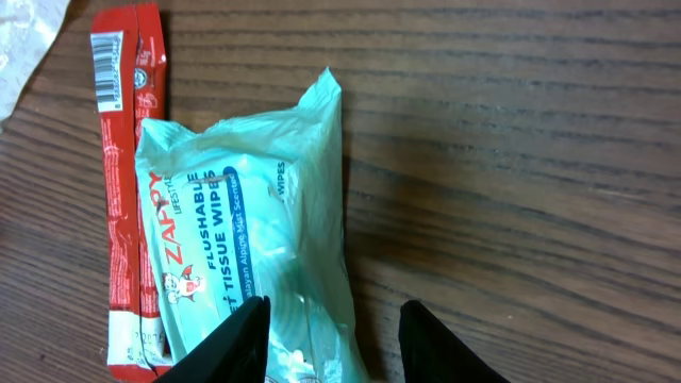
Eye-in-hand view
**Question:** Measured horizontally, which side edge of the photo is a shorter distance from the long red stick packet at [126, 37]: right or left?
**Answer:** left

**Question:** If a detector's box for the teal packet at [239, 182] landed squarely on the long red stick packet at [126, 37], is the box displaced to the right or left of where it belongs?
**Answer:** left

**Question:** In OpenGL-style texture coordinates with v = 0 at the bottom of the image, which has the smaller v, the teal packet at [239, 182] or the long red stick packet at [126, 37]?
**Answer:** the teal packet

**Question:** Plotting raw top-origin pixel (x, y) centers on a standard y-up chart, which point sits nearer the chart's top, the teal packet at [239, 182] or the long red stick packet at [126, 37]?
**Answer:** the teal packet

